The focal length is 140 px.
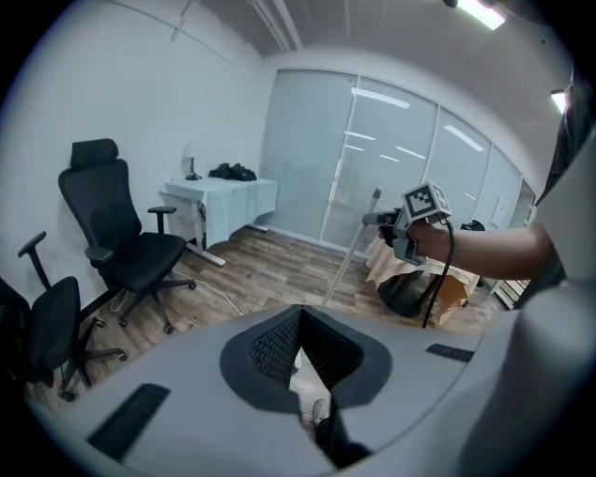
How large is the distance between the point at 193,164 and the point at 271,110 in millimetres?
1255

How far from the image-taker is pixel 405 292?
1.384m

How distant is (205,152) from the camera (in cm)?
119.6

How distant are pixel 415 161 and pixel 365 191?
75.9 cm

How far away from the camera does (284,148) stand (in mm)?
1672

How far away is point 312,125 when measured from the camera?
4.839 ft

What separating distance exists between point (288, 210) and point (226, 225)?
105.0cm

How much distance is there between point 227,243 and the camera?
5.384 ft

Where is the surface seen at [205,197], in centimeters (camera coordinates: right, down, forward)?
(-61.3, -26.8, 82.2)

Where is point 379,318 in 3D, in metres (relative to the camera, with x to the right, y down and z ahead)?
(0.731, 0.725, 1.078)

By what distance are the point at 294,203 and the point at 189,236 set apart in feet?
4.557

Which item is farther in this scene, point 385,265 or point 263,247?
point 263,247

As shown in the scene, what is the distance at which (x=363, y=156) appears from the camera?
1.484m

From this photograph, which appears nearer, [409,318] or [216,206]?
[216,206]

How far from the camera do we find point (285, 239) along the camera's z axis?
2.022 metres

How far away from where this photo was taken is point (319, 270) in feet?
5.120
